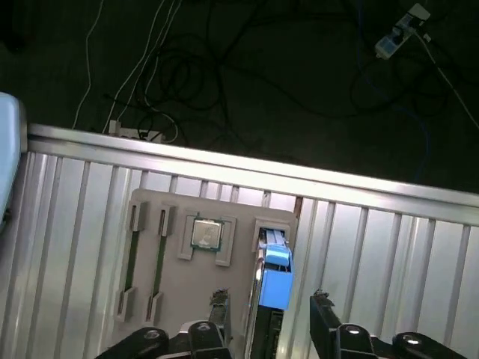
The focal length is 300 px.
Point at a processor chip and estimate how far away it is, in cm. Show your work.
Position in the image: (206, 229)
Edges: (192, 232), (220, 236)
Size in the image = sqrt((220 - 192)**2 + (236 - 232)**2) = 28 px
Real size ~ 3.4 cm
Depth = focal length * real size / size in the image = 300 * 3.4 / 28 = 36.4 cm
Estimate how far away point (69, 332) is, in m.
0.386
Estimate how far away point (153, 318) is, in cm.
35.2
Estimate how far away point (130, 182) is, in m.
0.381
